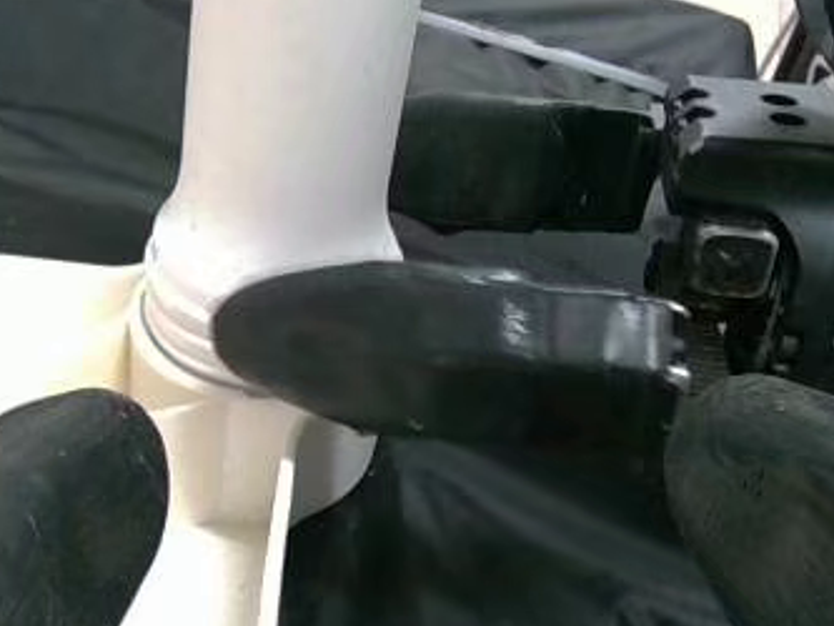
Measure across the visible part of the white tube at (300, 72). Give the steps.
Physical size ~ 3.6 cm
Endpoints: (191, 59), (405, 86)
Size in pixels = sqrt((405 - 191)**2 + (86 - 59)**2) = 216 px
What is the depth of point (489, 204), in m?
0.206
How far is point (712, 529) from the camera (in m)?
0.089
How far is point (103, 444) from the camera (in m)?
0.089
